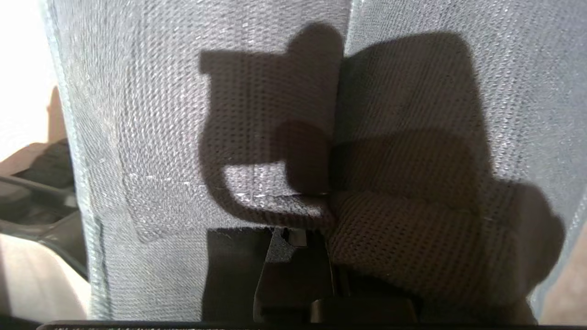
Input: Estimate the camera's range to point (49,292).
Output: 25.5 centimetres.
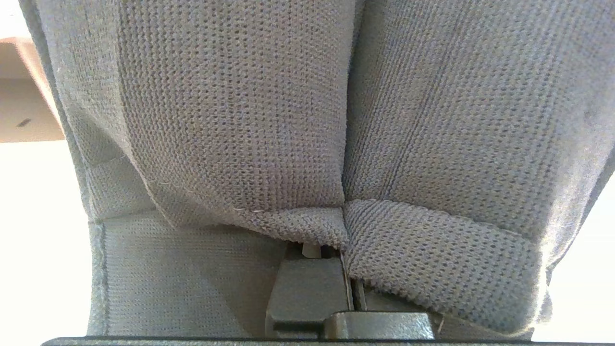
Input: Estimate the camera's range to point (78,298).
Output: 72.7 centimetres.
